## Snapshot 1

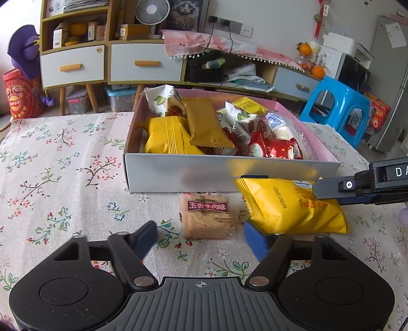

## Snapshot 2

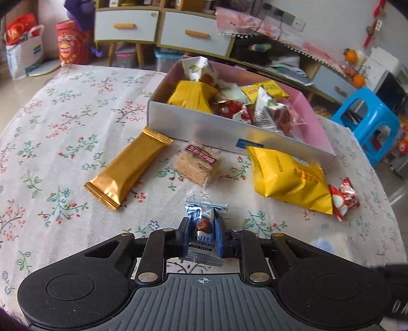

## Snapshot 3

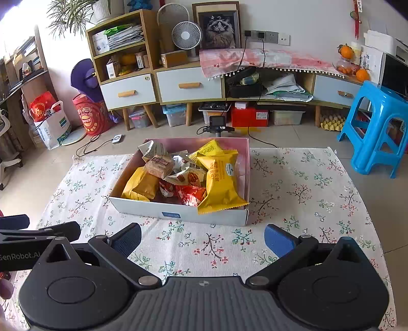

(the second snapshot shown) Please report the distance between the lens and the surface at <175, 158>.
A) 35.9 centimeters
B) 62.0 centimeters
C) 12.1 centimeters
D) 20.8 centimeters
D)
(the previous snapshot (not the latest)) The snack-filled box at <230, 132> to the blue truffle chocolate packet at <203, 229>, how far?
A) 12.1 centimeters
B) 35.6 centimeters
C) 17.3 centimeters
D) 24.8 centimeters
A)
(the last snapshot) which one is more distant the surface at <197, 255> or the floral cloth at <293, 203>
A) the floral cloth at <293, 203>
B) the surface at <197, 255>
A)
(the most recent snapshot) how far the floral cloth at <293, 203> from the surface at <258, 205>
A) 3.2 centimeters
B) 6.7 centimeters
B)
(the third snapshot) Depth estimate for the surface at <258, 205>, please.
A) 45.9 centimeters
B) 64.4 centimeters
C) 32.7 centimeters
C)
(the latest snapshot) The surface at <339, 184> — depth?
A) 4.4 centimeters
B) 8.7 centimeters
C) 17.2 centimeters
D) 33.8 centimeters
D)
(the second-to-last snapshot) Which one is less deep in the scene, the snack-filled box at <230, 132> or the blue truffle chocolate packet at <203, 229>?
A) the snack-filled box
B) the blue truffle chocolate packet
B)
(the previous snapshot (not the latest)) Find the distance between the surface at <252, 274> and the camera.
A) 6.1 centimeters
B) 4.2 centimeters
A)
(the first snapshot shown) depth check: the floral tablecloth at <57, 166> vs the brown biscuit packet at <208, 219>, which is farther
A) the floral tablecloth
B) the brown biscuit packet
A)
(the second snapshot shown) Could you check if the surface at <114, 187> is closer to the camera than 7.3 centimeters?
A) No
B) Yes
A)
